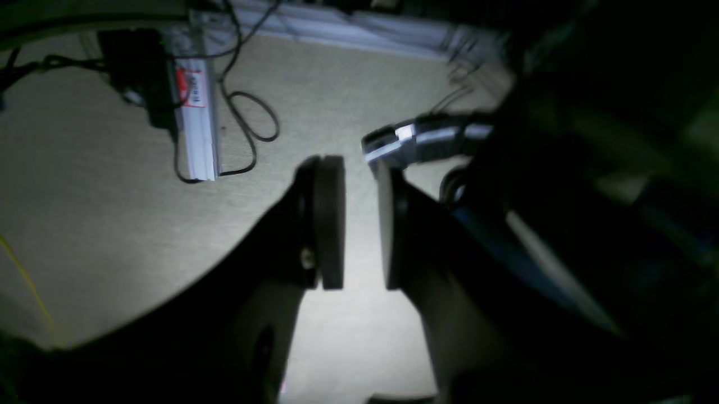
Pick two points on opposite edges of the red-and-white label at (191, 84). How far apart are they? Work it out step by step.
True span: about 7.5 cm
Opposite edges: (189, 71), (195, 106)
Span in the image = sqrt((195 - 189)^2 + (106 - 71)^2) = 36 px
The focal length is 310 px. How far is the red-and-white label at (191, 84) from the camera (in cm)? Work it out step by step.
Depth = focal length * true span / span in the image = 310 * 7.5 / 36 = 64.6 cm
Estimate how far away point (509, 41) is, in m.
0.661
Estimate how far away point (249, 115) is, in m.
0.782
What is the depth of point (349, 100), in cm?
77.5
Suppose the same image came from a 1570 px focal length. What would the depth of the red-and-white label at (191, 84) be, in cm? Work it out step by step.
Depth = focal length * true span / span in the image = 1570 * 7.5 / 36 = 327.1 cm
